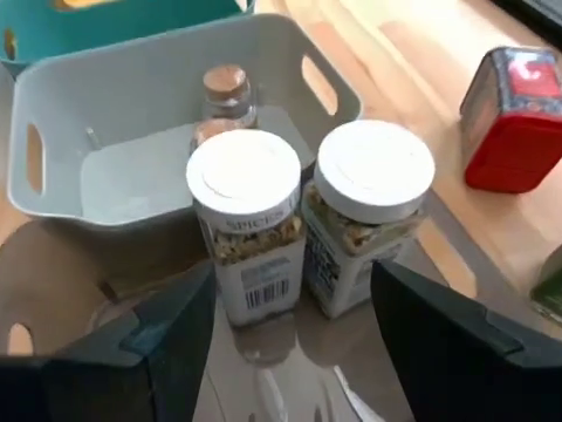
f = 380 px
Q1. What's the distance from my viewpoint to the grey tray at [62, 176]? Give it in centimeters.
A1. approx. 25.4 cm

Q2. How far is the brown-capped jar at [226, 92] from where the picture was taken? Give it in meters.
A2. approx. 0.255 m

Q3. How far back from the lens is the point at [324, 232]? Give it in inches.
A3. approx. 6.7 in

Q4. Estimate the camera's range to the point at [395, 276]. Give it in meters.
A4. approx. 0.093 m

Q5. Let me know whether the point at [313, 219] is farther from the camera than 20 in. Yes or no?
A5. no

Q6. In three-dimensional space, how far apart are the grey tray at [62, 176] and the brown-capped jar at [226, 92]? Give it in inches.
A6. approx. 5.0 in

